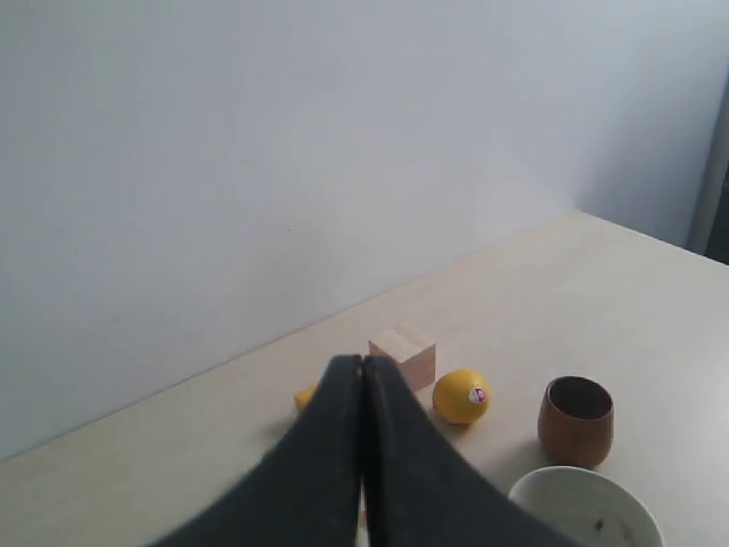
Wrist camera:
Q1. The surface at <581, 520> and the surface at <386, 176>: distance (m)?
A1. 0.488m

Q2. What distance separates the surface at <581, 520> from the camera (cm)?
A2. 52.8cm

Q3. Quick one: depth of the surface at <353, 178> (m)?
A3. 0.781m

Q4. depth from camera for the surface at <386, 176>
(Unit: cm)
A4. 81.4cm

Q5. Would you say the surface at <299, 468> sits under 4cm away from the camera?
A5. no

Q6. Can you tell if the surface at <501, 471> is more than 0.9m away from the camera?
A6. no

